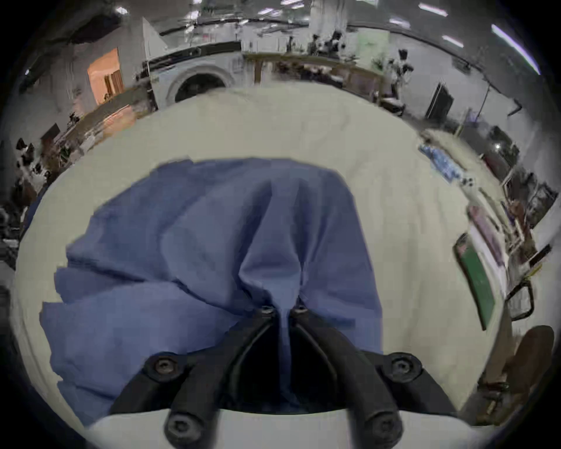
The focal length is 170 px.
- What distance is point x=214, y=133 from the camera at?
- about 26.7 cm
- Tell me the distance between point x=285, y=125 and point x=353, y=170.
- about 16.5 cm
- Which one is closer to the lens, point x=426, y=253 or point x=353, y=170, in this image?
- point x=426, y=253
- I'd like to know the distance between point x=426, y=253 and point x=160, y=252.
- about 31.5 cm
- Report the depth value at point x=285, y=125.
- about 29.0 cm
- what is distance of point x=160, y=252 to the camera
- about 15.3 cm
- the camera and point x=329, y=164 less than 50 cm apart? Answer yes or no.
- yes
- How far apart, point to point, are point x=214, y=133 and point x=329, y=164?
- about 21.7 cm
